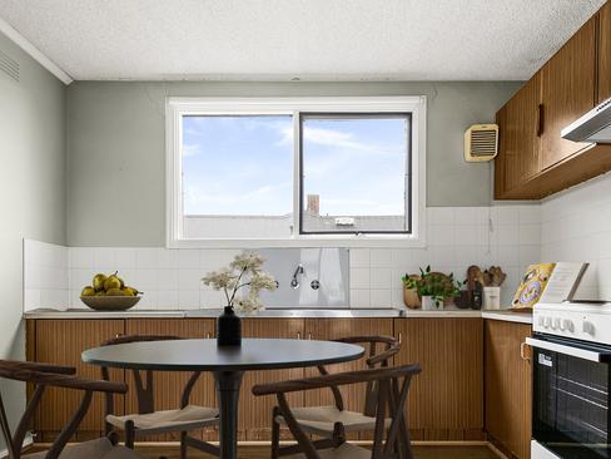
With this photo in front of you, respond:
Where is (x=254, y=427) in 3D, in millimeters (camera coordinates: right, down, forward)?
(-309, 1208, 4465)

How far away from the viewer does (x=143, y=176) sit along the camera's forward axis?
5.19 meters

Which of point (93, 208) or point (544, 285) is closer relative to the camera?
point (544, 285)

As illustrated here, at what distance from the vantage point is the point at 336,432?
2338 mm

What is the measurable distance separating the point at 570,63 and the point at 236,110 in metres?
2.54

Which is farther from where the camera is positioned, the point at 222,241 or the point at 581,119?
the point at 222,241

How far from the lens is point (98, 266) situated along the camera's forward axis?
516 cm

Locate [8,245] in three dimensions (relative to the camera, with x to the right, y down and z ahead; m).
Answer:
(-1.71, 0.09, 4.27)

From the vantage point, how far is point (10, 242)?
4304 millimetres

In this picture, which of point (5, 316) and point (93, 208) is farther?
point (93, 208)

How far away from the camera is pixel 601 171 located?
3.91 m

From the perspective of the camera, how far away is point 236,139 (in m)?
5.35

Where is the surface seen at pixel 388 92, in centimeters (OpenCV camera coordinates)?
(59, -97, 511)

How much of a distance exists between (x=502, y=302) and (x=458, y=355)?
74cm

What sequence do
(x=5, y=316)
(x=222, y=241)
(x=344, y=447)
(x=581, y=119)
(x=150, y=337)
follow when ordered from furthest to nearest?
(x=222, y=241) → (x=5, y=316) → (x=150, y=337) → (x=581, y=119) → (x=344, y=447)

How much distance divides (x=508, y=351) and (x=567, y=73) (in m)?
1.50

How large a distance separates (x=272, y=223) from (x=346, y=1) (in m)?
1.96

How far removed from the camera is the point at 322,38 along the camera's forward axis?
4235 millimetres

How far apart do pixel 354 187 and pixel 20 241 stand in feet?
7.39

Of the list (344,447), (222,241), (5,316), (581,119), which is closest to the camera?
(344,447)

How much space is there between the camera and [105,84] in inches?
205

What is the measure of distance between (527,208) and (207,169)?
2309 millimetres

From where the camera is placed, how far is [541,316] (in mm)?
3231
